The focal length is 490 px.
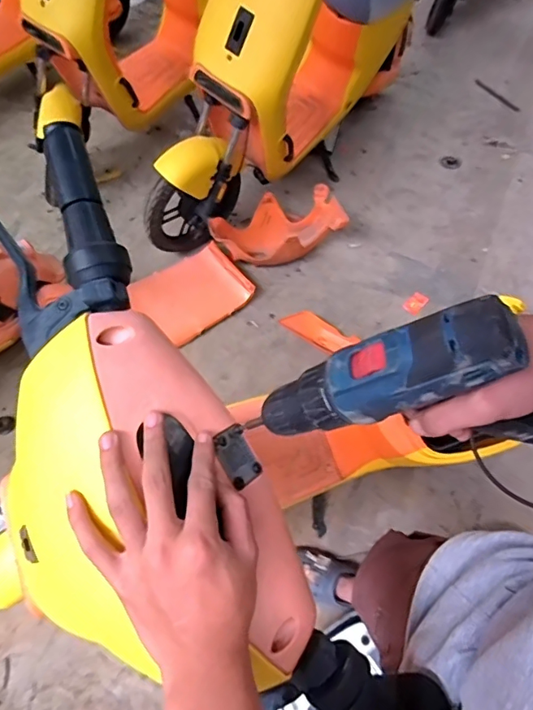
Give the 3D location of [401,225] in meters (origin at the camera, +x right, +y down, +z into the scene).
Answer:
(0.514, -0.492, 1.847)

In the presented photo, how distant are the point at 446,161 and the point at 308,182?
23.87 inches

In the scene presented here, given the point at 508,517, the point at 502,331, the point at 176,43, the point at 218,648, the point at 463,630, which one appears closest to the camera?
the point at 502,331

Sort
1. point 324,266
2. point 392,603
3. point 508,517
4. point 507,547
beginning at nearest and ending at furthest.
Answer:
point 507,547
point 392,603
point 508,517
point 324,266

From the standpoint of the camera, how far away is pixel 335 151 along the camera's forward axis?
1993mm

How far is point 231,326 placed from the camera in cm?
157.7

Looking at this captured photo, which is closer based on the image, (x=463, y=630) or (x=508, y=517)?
(x=463, y=630)

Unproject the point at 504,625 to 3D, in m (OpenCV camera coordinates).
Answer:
(0.182, 0.207, 0.372)

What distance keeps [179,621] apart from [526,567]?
32.7 centimetres

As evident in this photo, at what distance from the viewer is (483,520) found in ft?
4.216

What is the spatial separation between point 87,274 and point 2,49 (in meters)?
2.065

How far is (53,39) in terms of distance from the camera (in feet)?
4.747

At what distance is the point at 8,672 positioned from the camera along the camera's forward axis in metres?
1.132

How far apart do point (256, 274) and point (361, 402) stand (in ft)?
4.556

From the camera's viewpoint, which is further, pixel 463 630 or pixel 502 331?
pixel 463 630

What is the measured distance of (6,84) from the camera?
221.5cm

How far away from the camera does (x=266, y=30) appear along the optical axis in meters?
1.185

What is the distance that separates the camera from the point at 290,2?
3.741 feet

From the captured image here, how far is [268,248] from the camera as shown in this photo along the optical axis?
1736 millimetres

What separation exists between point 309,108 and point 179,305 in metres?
0.832

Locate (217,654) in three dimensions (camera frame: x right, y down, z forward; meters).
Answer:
(-0.030, 0.181, 0.293)

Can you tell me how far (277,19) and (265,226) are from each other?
0.649 meters

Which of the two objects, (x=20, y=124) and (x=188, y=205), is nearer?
(x=188, y=205)
